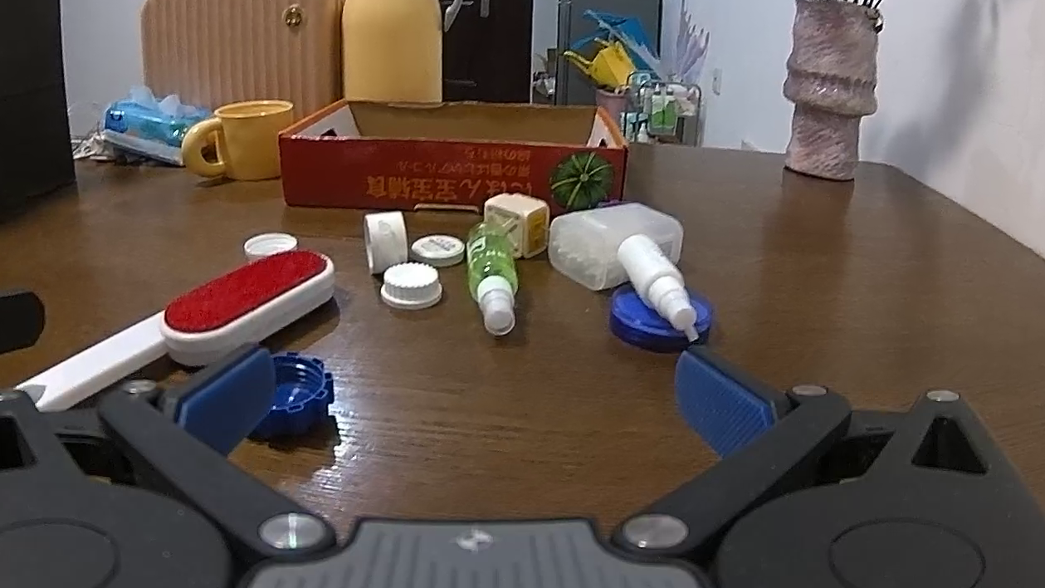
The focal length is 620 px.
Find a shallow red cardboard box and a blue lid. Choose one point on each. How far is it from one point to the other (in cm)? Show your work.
Shallow red cardboard box: at (352, 154), depth ≈ 56.5 cm
Blue lid: at (306, 394), depth ≈ 28.3 cm
Gap in the image plane ≈ 14.3 cm
Depth gap = 56.5 - 28.3 = 28.2 cm
Straight-line distance = √(gap in the image plane² + depth gap²) = √(14.3² + 28.2²) = 31.6 cm
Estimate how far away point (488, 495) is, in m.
0.244
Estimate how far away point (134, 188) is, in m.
0.640
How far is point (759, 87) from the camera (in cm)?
162.9
